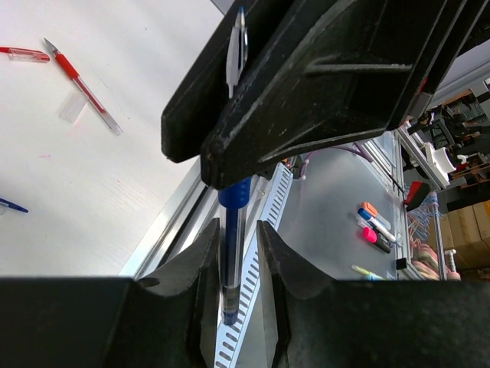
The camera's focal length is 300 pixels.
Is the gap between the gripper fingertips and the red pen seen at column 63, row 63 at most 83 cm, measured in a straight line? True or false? true
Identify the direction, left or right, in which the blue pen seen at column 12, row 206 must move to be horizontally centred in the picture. right
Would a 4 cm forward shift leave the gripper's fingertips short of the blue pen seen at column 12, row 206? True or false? true
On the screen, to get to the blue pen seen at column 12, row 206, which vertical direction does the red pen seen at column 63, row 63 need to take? down
